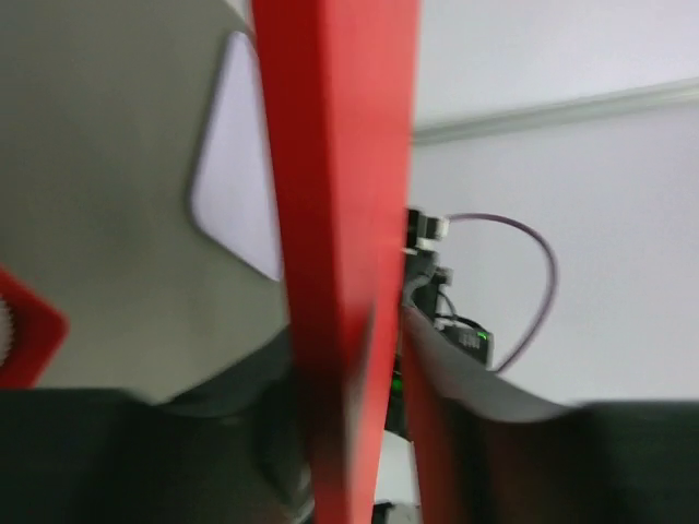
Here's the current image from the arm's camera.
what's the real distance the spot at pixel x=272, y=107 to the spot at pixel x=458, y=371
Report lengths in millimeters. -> roughly 62 mm
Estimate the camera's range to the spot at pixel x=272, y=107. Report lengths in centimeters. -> roughly 6.3 cm
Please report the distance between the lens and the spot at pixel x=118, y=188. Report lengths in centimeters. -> roughly 38.4 cm
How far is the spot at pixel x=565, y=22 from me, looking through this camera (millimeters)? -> roughly 650 mm
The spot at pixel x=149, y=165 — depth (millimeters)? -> roughly 420 mm
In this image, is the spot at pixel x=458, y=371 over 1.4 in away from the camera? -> yes
